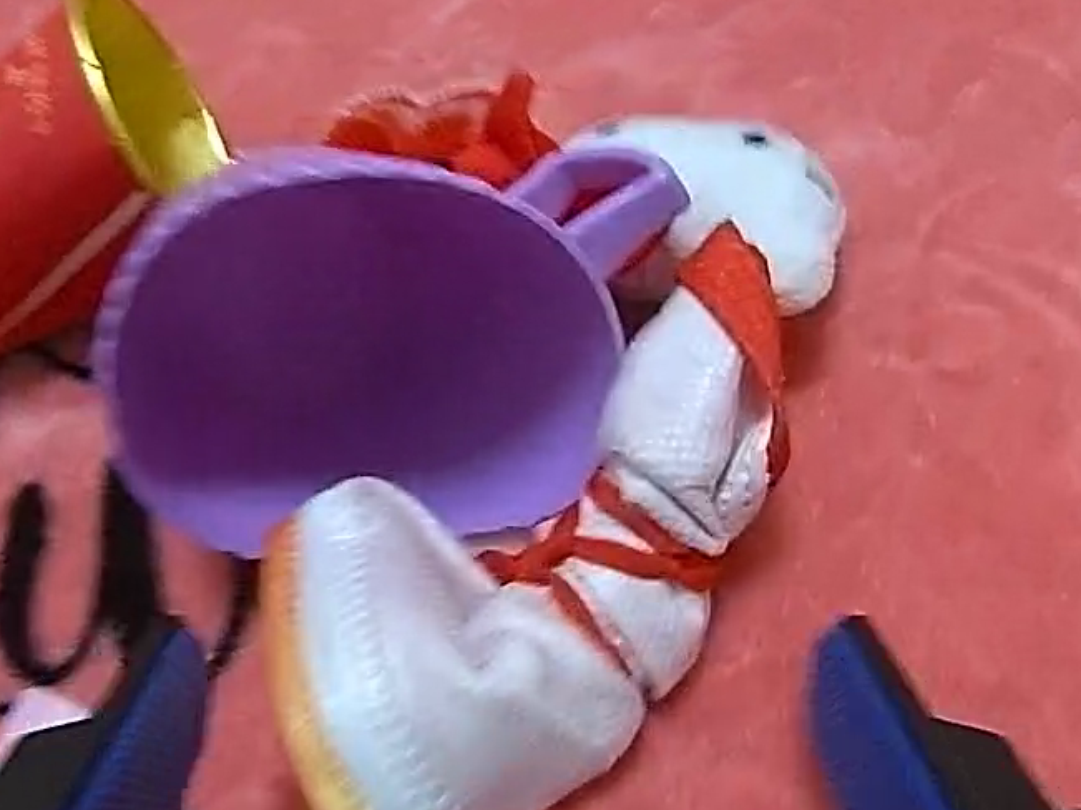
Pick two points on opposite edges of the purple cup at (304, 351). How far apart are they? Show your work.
Physical size ≈ 7.4 cm
Endpoints: (93, 353), (621, 350)
Size in pixels = sqrt((621 - 93)^2 + (353 - 350)^2) = 528 px
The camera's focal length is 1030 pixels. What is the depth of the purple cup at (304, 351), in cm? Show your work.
Distance = focal length * physical size / size in pixels = 1030 * 7.4 / 528 = 14.4 cm
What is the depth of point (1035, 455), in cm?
14.3
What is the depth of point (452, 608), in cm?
12.8
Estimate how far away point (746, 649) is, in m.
0.139
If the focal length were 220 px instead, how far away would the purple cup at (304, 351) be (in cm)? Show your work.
Distance = focal length * physical size / size in pixels = 220 * 7.4 / 528 = 3.1 cm
